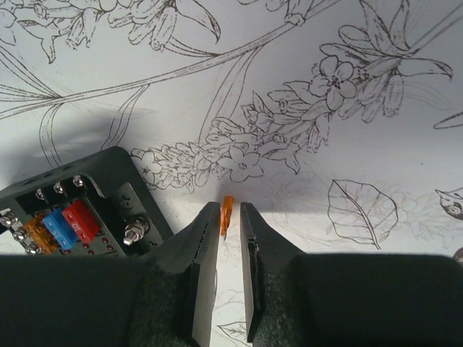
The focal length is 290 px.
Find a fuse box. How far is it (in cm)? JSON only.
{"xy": [92, 206], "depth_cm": 13.4}
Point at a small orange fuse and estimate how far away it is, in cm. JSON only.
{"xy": [227, 206], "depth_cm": 15.1}
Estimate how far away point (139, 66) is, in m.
0.128
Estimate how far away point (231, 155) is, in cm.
14.2
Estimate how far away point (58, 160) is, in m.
0.155
